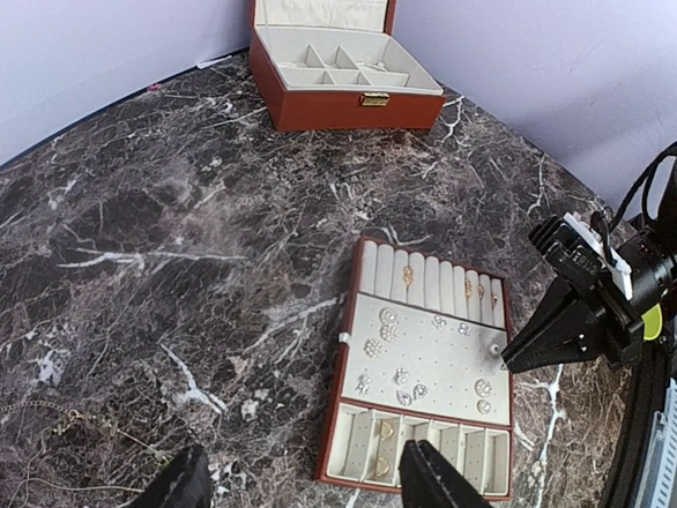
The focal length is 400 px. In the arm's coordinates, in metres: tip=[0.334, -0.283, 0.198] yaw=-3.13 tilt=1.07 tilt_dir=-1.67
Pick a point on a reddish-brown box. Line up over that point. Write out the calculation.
Reddish-brown box: at (315, 87)
Spot straight below the gripper: (255, 492)
Offset right in the image ≈ 0.042 m
Offset up in the image ≈ 0.391 m
Image right, in the arm's axes = (cos(yaw), sin(yaw)) = (cos(-3.13), sin(-3.13)) = (-1.000, -0.012)
Image up, in the arm's axes = (-sin(yaw), cos(yaw)) = (0.012, -1.000)
Move = offset right × image right + offset up × image up = 0.042 × (-1.000, -0.012) + 0.391 × (0.012, -1.000) = (-0.037, -0.392) m
Target = tip + move = (0.334, -0.283) + (-0.037, -0.392) = (0.297, -0.675) m
Length of the move = √((-0.037)² + (-0.392)²) = 0.394 m
Lined up before moving (within 0.02 m)? 0.394 ≥ 0.02, so no
